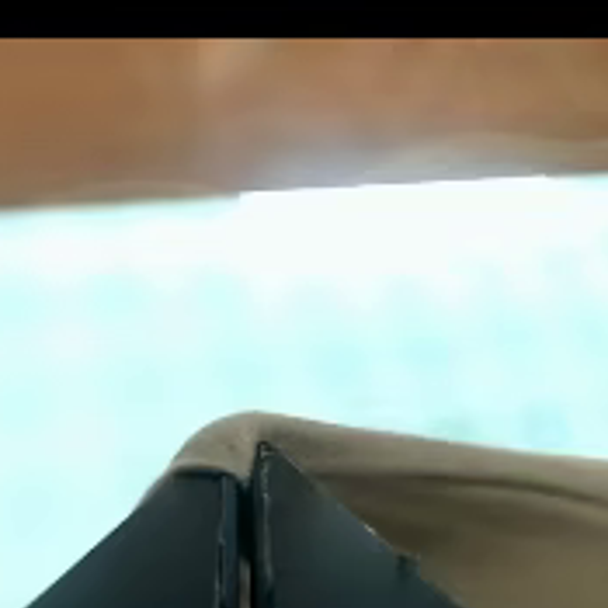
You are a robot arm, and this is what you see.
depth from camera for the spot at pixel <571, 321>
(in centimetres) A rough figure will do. approx. 71 centimetres
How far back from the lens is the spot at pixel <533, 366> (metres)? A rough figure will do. approx. 0.67 metres
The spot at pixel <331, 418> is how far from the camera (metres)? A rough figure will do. approx. 0.60 metres
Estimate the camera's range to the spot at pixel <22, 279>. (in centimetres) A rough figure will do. approx. 59 centimetres
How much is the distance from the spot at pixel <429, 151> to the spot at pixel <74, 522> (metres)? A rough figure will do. approx. 0.45 metres
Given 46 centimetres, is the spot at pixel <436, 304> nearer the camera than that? no
